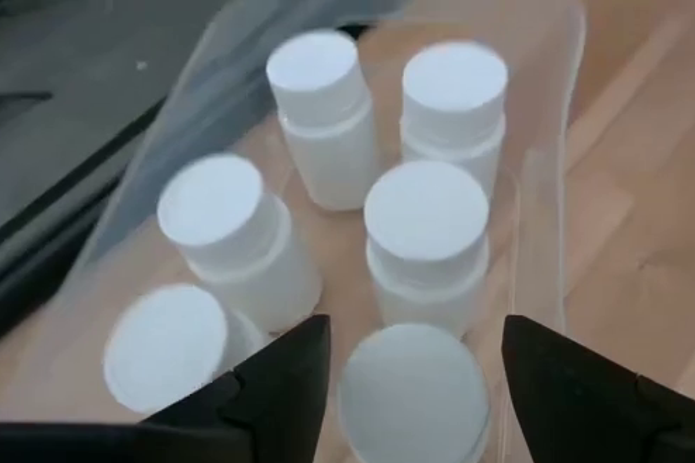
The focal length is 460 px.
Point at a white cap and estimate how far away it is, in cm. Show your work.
Position in the image: (313, 69)
Opposite edges: (302, 35), (332, 123)
Size in the image = √((332 − 302)² + (123 − 35)²) = 93 px
Physical size ≈ 3.6 cm
Depth = focal length × physical size / size in the image = 460 × 3.6 / 93 = 17.8 cm
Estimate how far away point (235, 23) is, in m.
0.178
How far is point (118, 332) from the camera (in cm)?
11.9
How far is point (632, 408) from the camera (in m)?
0.062
